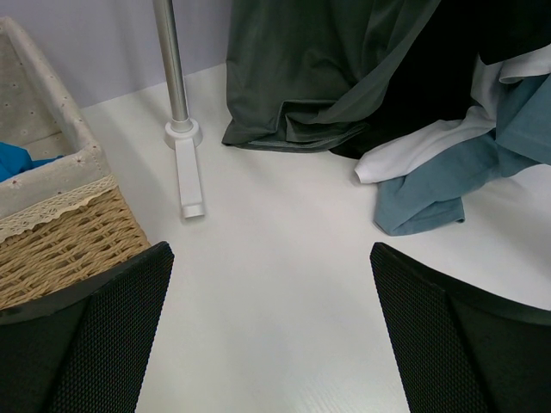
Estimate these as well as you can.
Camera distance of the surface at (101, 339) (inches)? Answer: 3.6
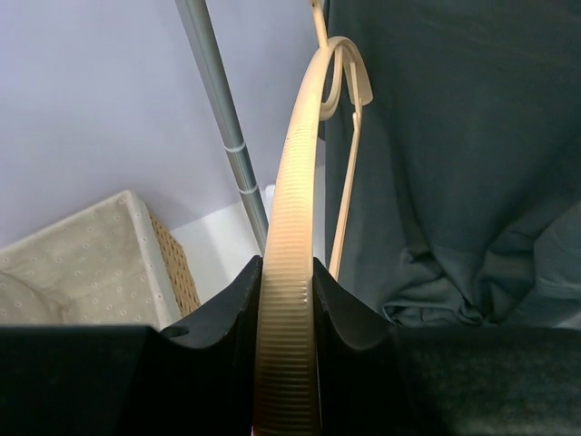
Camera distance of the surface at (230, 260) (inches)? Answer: 25.5
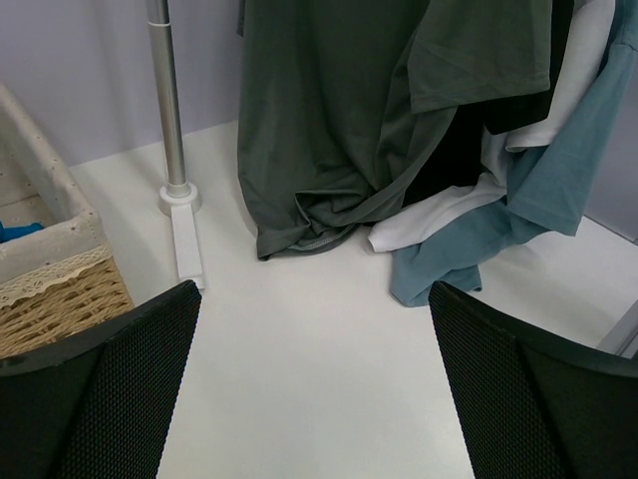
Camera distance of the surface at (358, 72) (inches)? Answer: 20.0
